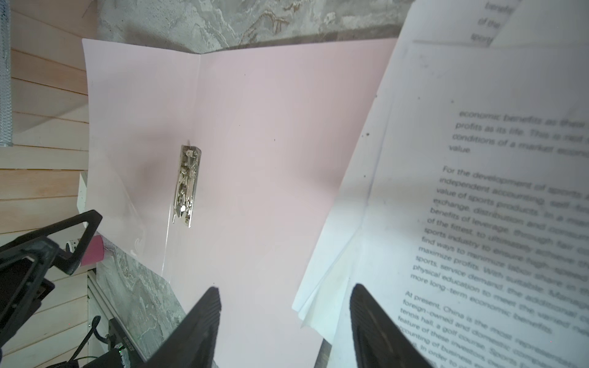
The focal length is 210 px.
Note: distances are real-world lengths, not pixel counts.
### Can you measure the spot at pixel x=65, y=261 to the spot at pixel x=303, y=194? Reply in plain English.
About 305 millimeters apart.

### Looking at this photo, what's the depth of the spot at pixel x=118, y=277? Reply in plain English.
449 millimeters or so.

### The spot at pixel x=457, y=40 from the spot at pixel x=255, y=327, distance? Reply in plain English.
Roughly 263 millimeters in a straight line.

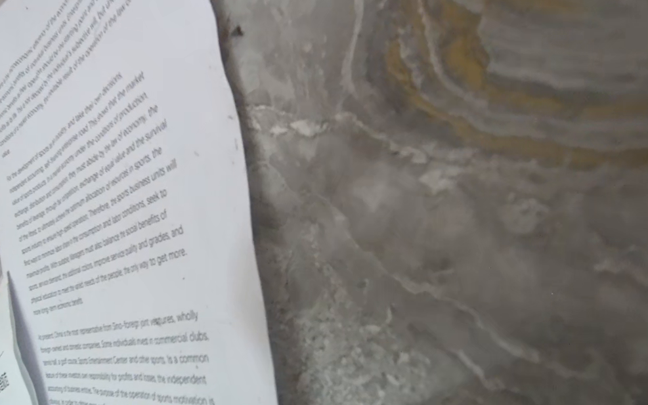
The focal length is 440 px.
### Can you measure the spot at pixel x=536, y=67 to the spot at pixel x=582, y=127? Reply in plain English.
About 11 millimeters apart.

### Looking at this photo, what's the depth of the spot at pixel x=582, y=127? Reply in plain English.
78 millimeters or so.

### The spot at pixel x=503, y=376 from the spot at pixel x=571, y=151, distance? Reply in plain English.
Roughly 38 millimeters in a straight line.

